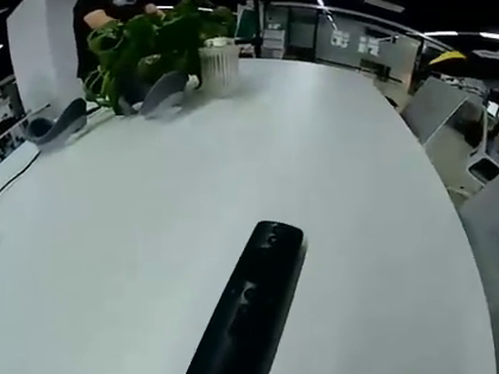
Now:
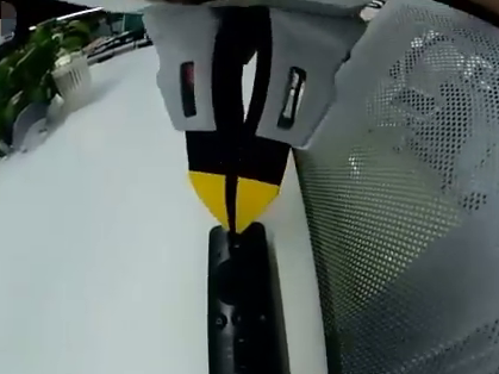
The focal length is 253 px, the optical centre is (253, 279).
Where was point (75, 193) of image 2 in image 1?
[269, 190]
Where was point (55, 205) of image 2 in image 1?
[239, 192]
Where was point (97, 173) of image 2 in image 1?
[292, 178]
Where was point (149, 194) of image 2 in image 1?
[370, 228]
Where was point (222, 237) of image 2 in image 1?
moved
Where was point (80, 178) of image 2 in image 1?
[268, 174]
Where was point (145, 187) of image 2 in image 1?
[363, 218]
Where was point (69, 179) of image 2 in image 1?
[251, 170]
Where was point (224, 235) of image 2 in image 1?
moved
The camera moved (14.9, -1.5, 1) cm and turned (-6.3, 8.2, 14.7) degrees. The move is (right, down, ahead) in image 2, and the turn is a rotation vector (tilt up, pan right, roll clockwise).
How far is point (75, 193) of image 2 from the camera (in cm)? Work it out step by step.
In image 1: (269, 190)
Lens distortion: too large to triangulate
Depth ~ 21.0 cm
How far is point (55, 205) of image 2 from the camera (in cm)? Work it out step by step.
In image 1: (239, 192)
Lens distortion: too large to triangulate
Depth ~ 20.4 cm
